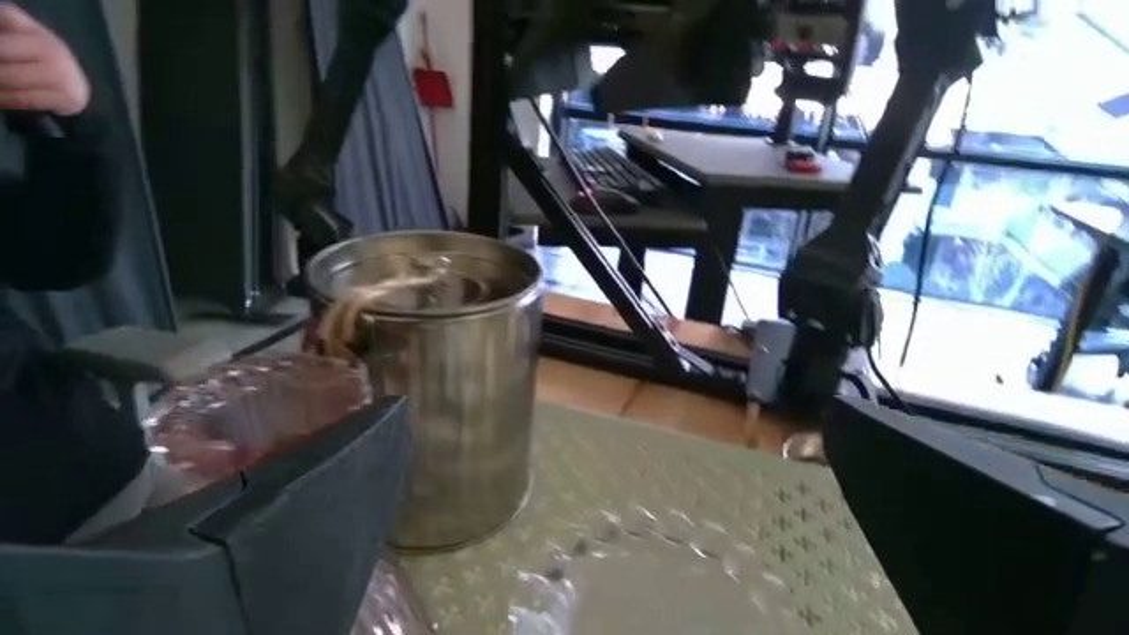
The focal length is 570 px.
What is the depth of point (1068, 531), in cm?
6.1
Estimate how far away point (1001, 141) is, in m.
2.88
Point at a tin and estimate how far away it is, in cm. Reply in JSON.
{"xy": [434, 381], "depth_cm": 16.7}
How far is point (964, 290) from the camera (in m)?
3.05
